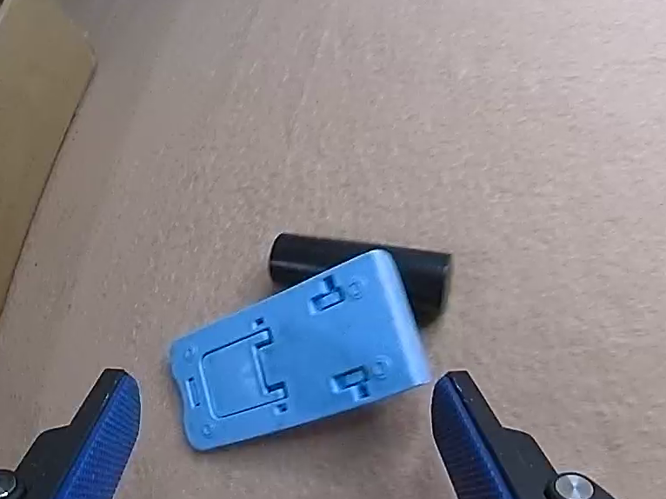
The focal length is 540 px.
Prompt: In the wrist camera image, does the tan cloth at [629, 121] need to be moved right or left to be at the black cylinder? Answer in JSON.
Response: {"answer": "left"}

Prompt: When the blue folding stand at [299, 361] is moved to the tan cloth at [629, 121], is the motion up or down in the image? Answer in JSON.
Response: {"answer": "up"}

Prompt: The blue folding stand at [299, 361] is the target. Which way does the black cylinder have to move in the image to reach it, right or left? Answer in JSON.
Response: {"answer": "left"}

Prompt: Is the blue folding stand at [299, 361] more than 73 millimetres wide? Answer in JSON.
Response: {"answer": false}

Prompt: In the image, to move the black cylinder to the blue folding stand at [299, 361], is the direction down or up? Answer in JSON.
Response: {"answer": "down"}

